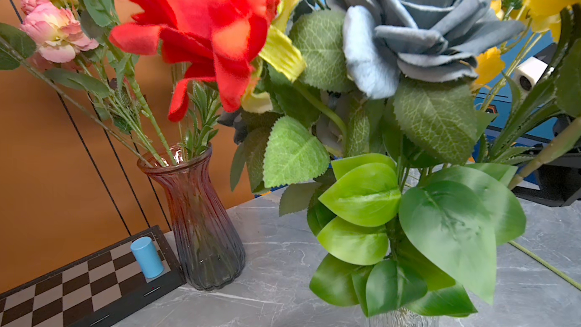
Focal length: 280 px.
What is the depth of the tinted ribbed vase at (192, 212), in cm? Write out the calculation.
Physical size ≈ 21.9 cm
Endpoints: (173, 151), (217, 288)
Apparent size = √((217 − 173)² + (288 − 151)²) = 144 px
Distance = focal length × physical size / apparent size = 280 × 21.9 / 144 = 42.6 cm
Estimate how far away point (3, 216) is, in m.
0.48
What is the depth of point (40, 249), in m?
0.52
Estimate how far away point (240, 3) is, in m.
0.09
